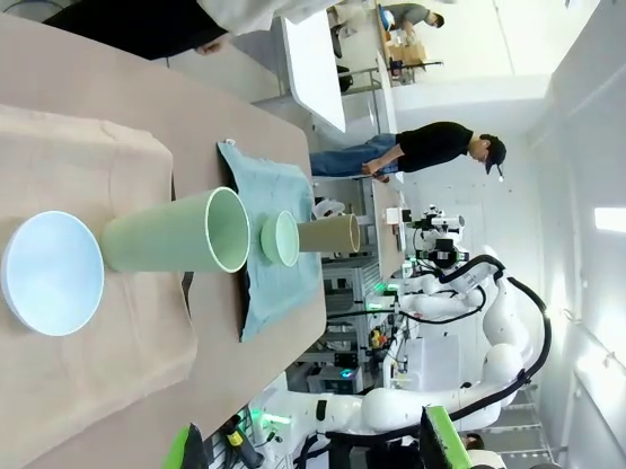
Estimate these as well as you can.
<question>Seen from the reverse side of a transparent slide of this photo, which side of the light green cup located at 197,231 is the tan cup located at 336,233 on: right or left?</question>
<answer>Left</answer>
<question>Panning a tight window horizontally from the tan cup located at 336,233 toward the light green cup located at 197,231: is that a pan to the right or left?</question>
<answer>Left</answer>
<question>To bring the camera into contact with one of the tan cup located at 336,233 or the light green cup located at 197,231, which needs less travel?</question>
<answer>The light green cup</answer>
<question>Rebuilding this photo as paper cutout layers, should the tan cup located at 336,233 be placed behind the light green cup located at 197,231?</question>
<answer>Yes</answer>
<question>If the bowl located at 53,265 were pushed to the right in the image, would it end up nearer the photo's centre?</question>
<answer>Yes</answer>
